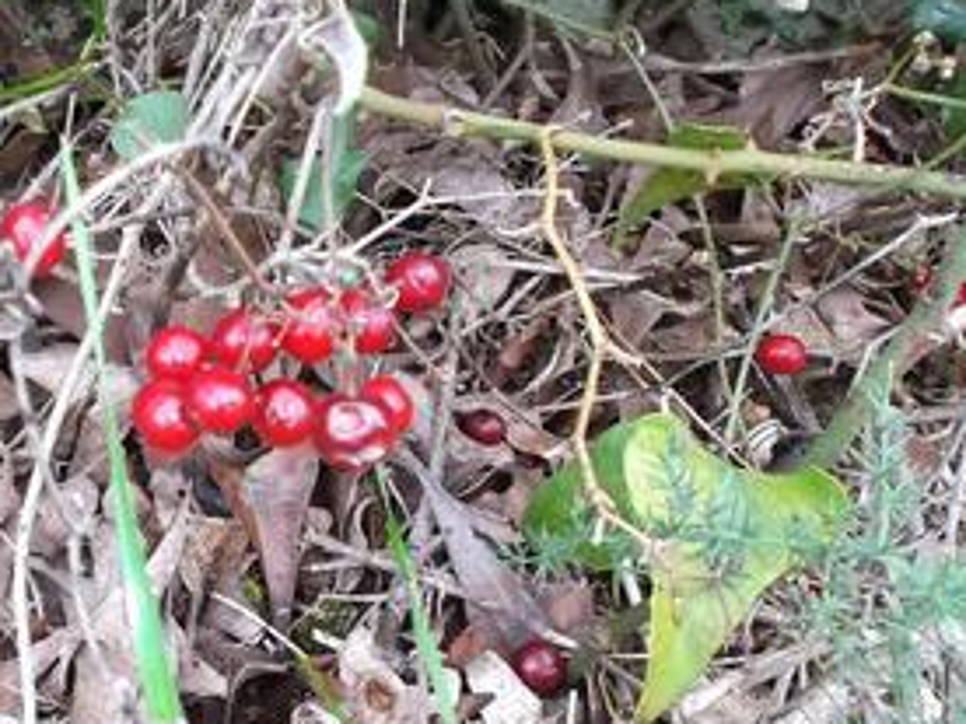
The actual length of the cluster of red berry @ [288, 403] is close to 99 mm.
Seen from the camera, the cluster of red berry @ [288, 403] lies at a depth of 845 mm.
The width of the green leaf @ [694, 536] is 82 mm.
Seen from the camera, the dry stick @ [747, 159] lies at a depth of 914 mm.
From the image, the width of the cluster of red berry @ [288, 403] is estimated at 46 mm.
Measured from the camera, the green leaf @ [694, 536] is 844 mm away.
